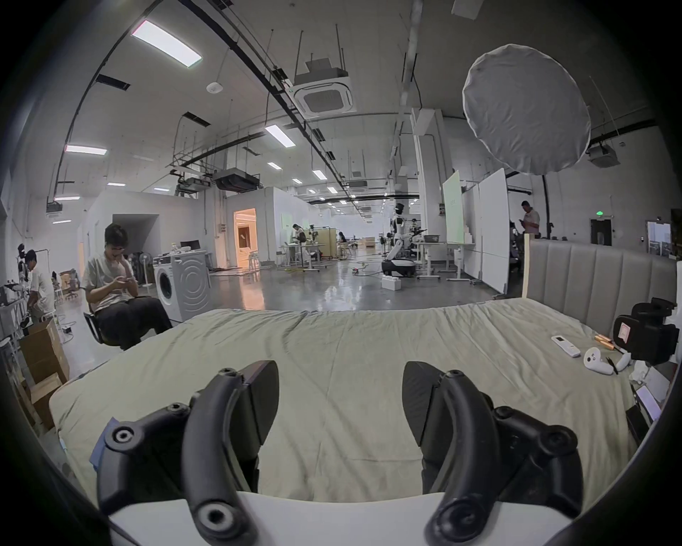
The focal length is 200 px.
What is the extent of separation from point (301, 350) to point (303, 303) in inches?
91.71

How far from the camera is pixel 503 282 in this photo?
87.90 inches

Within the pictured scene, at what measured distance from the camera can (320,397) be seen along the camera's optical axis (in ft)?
1.39

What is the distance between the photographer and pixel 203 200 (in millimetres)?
6152

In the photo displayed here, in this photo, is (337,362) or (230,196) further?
(230,196)

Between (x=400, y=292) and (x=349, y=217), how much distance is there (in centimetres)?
465.9

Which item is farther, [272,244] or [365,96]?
[272,244]

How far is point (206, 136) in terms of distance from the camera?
4593mm

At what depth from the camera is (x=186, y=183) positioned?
16.853 ft

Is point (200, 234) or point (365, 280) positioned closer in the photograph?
point (365, 280)

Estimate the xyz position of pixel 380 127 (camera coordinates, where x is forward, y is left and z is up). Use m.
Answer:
(5.517, -1.299, 4.892)

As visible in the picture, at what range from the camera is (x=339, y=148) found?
21.870ft

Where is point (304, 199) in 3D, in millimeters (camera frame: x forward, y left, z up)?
(7689, 1453, 2984)

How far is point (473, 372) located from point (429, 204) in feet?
19.04

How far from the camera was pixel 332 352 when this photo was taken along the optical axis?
63.0 cm

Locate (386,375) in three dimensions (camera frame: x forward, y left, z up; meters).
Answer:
(0.493, -0.123, -0.274)

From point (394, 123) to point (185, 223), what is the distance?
7.86 m

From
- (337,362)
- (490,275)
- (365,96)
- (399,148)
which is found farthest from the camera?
(399,148)

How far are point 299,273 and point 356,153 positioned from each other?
16.820 feet

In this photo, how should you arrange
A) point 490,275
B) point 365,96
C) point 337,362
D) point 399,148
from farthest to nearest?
point 399,148, point 365,96, point 490,275, point 337,362

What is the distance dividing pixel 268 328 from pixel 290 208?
24.292 ft

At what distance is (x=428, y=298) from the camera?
264.6 centimetres

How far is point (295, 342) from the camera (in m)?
0.71
